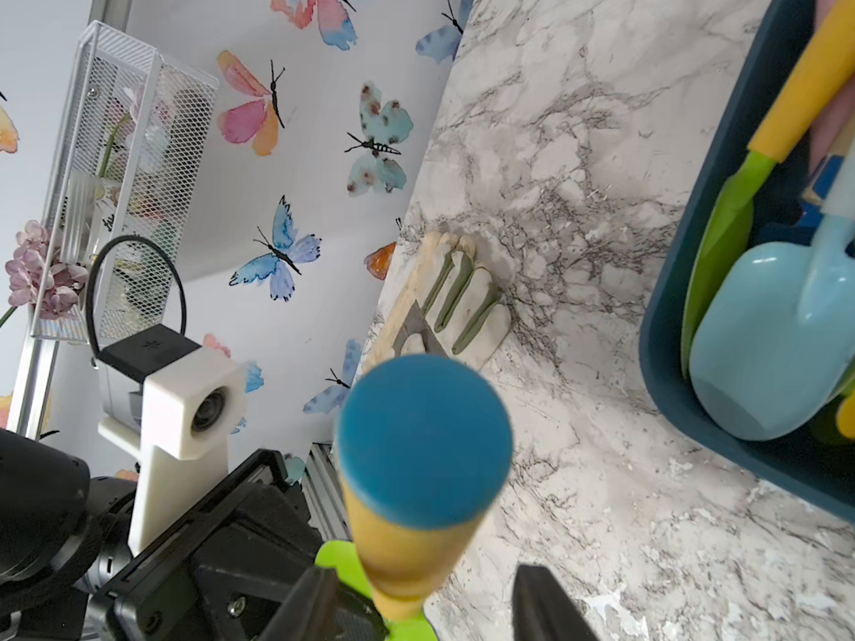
Checking: how far is the shovel at (788, 325) from my camera right now? Answer in a sentence. -> That's 21.5 cm.
Sideways move to line up with the shovel at (788, 325), please. Tell me briefly. -> Looks like 17.5 cm right.
